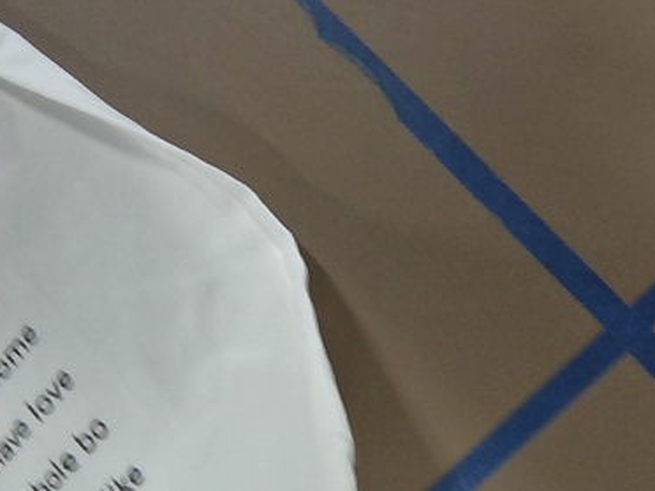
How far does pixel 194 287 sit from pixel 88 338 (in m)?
0.046

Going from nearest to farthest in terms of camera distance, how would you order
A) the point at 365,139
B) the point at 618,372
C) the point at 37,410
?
the point at 618,372, the point at 365,139, the point at 37,410

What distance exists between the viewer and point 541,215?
26.4 cm

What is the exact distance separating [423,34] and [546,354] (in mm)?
113

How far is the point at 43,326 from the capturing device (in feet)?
0.991

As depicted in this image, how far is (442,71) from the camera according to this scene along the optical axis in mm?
273

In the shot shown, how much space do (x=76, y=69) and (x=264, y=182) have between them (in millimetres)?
87

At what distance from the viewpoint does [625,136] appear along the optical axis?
0.846 feet

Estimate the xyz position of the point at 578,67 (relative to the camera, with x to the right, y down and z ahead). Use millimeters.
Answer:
(79, -56, 262)

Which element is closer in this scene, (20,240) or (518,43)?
(518,43)

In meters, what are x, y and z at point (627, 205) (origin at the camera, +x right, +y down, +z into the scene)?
(0.094, -0.013, 0.257)

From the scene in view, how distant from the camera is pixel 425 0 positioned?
276 millimetres

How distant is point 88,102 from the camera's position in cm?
30.4

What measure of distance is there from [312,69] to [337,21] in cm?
1.8

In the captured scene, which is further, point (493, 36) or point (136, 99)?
point (136, 99)

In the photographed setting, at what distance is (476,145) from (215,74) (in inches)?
3.80

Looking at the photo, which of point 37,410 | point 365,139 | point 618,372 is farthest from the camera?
point 37,410

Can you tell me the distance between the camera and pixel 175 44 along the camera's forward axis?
300 millimetres

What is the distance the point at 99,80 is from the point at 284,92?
0.073 metres

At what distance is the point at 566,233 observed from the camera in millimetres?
261

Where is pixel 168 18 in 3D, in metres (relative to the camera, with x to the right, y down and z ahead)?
(-0.058, -0.083, 0.301)

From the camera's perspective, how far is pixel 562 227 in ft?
0.858

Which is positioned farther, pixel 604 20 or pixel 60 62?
pixel 60 62
